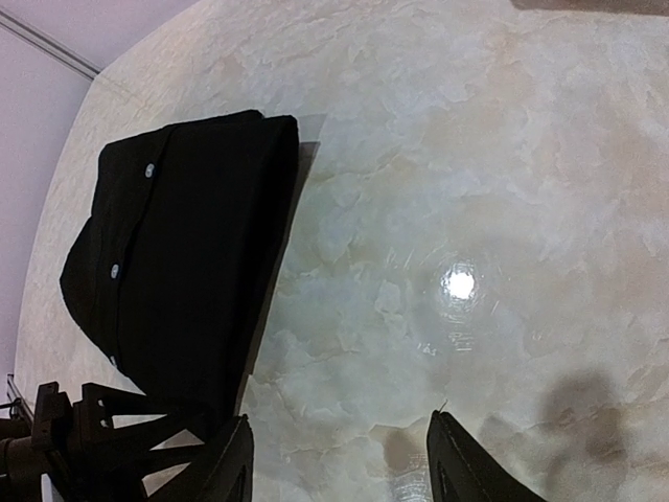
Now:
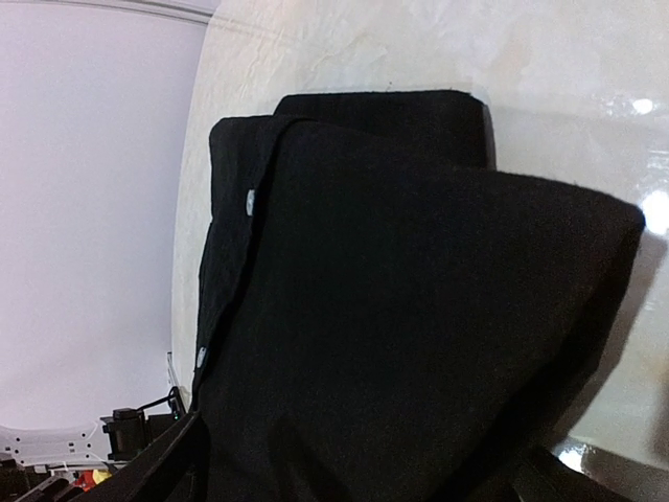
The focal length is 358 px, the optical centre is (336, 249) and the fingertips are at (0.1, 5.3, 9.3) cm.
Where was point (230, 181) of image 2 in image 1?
[127, 170]
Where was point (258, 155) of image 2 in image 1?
[155, 146]
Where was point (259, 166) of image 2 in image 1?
[156, 151]
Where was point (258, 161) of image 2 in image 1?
[155, 149]
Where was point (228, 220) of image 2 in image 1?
[131, 184]
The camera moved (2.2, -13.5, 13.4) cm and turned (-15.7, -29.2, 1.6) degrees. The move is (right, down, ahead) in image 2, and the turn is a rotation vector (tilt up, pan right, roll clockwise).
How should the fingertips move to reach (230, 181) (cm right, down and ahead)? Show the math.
Same point in image 1: (127, 170)
Lens distortion: too large to triangulate
Depth: about 18.0 cm
Right of the camera: about -5.6 cm
Down from the camera: about -3.6 cm
From the fingertips = (right, down, depth) - fingertips = (-5.6, -3.6, 18.0) - (0.1, 5.3, 9.3) = (-5.7, -8.9, 8.7) cm
Between the fingers? no
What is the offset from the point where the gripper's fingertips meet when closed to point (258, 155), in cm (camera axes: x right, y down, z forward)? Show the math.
Same point in image 1: (155, 146)
Lens distortion: too large to triangulate
Depth: about 14.7 cm
Right of the camera: about -3.3 cm
Down from the camera: about -4.0 cm
From the fingertips = (right, down, depth) - fingertips = (-3.3, -4.0, 14.7) - (0.1, 5.3, 9.3) = (-3.4, -9.3, 5.4) cm
Between the fingers? no
